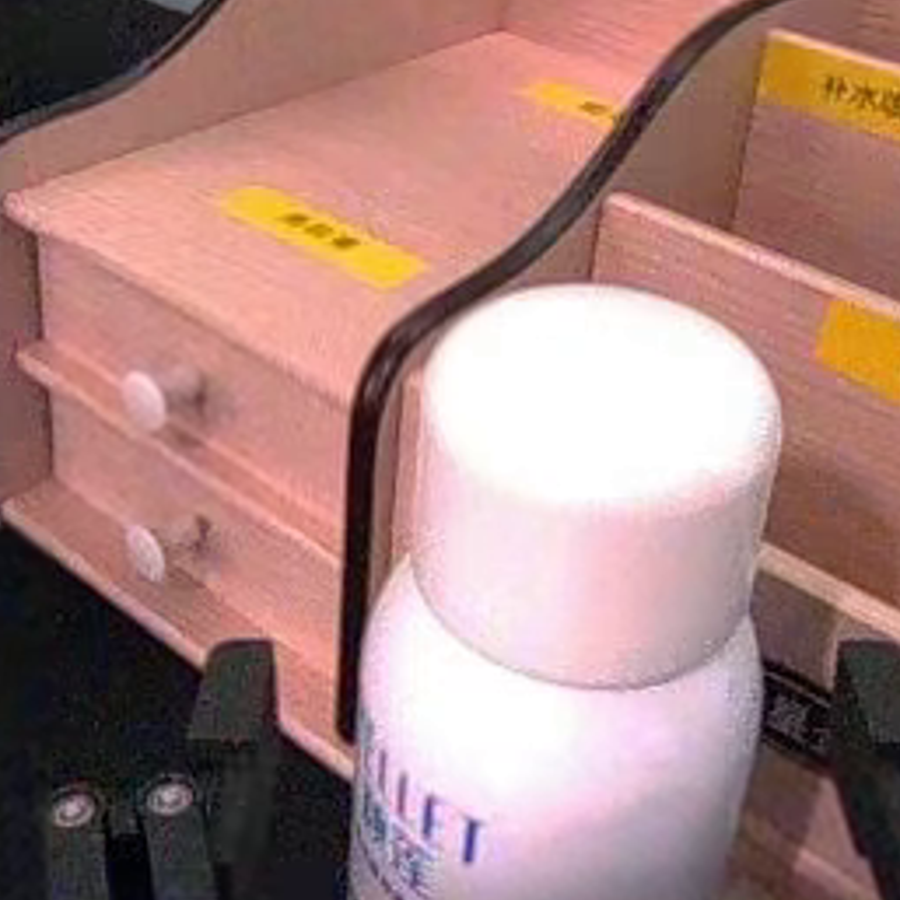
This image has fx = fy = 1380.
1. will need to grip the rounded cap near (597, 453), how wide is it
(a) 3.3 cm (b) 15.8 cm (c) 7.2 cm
a
